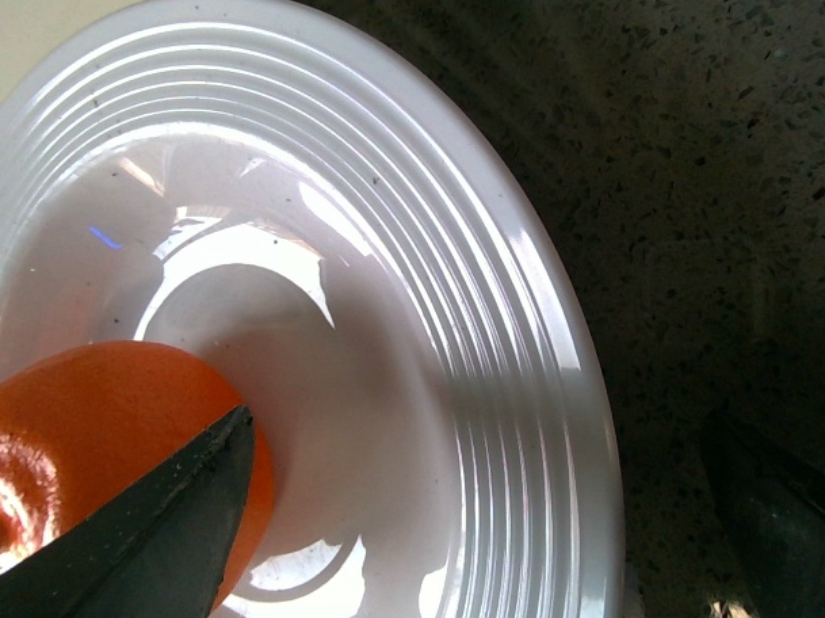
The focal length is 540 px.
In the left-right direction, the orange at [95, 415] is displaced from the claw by 7.8 centimeters left.
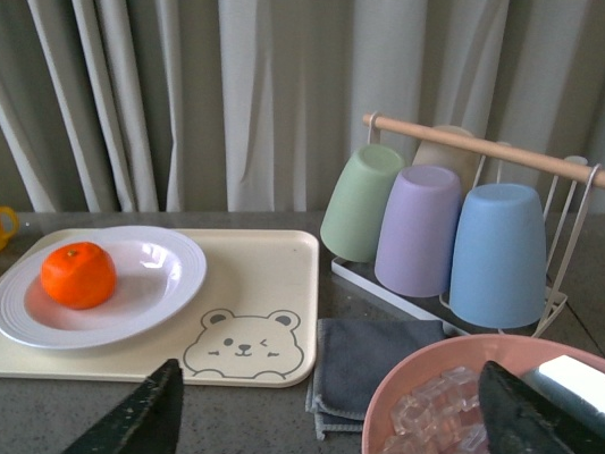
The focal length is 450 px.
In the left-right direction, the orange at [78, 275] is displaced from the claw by 23.1 centimeters left.
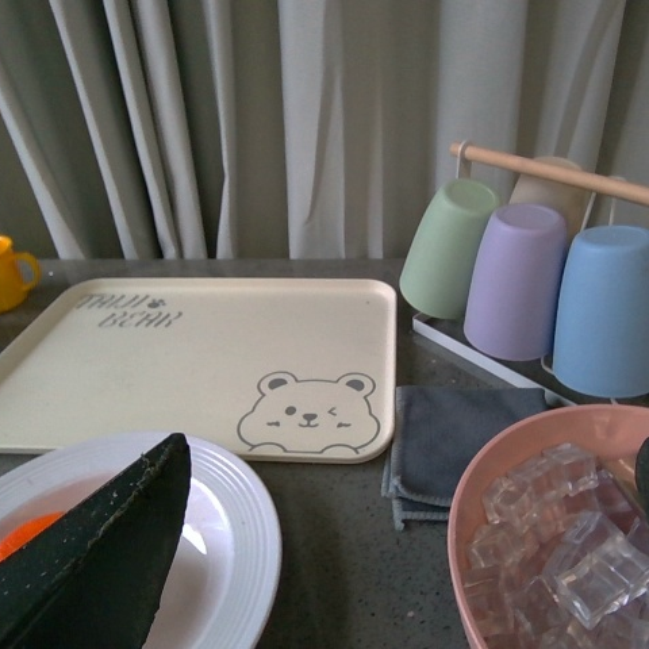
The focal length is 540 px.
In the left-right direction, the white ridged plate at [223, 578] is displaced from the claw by 9.3 centimeters left.
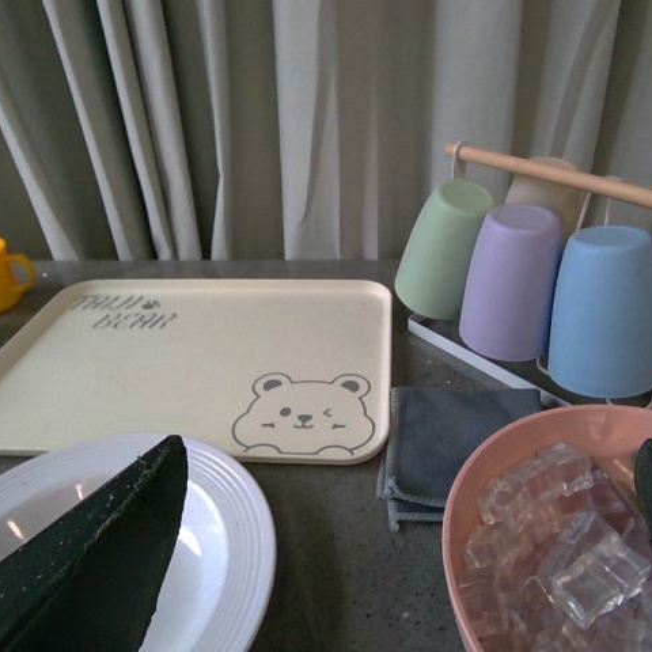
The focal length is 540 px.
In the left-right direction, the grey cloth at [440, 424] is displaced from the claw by 4.9 centimeters right.
